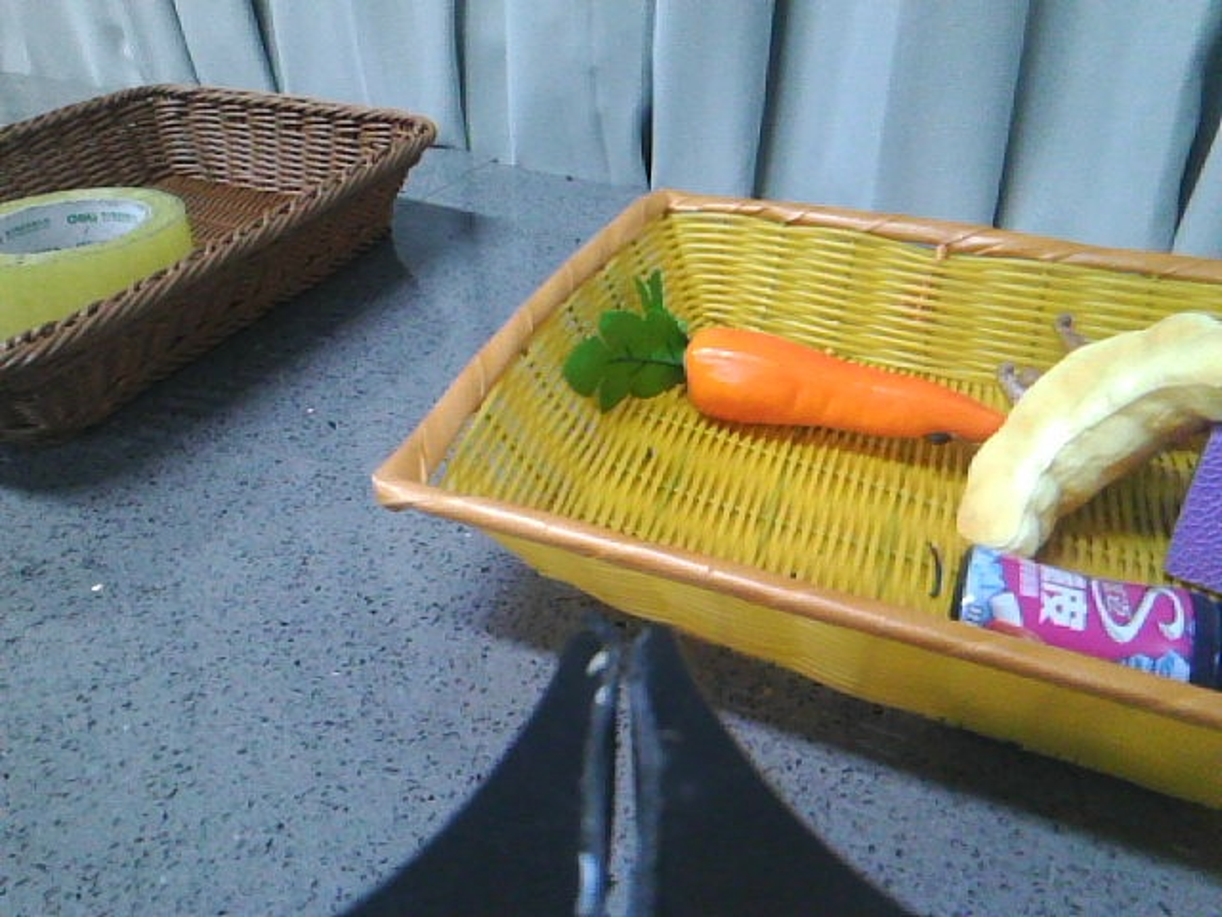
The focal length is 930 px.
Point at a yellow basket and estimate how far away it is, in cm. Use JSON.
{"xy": [804, 549], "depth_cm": 35.6}
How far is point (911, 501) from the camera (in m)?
0.38
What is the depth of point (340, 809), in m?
0.27
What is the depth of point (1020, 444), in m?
0.36
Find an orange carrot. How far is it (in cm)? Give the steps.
Position in the image: (749, 377)
Edge pixels: (686, 367), (1002, 413)
Apparent size = sqrt((1002 - 686)^2 + (413 - 367)^2) = 319 px
Actual size ≈ 13.3 cm
Depth = focal length * actual size / apparent size = 930 * 13.3 / 319 = 38.8 cm
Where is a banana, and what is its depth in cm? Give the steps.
Position in the image: (1127, 392)
Edge pixels: (1050, 371), (1124, 474)
Apparent size = sqrt((1124 - 1050)^2 + (474 - 371)^2) = 127 px
Actual size ≈ 4.9 cm
Depth = focal length * actual size / apparent size = 930 * 4.9 / 127 = 35.9 cm
